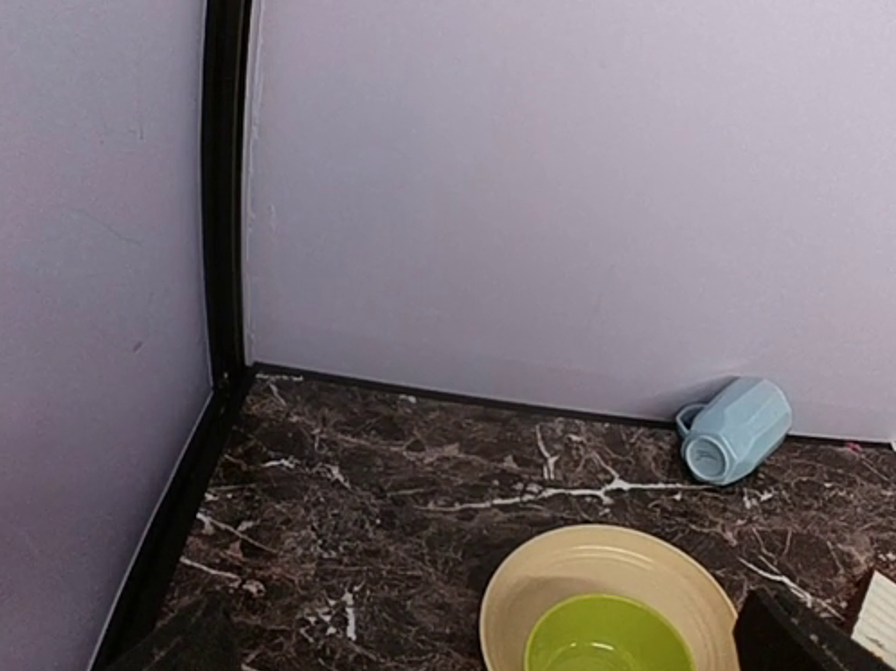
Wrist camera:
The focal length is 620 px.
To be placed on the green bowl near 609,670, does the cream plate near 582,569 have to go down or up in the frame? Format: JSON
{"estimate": "down"}

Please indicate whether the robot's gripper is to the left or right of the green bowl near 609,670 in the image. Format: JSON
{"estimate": "left"}

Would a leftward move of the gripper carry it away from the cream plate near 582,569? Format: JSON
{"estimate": true}

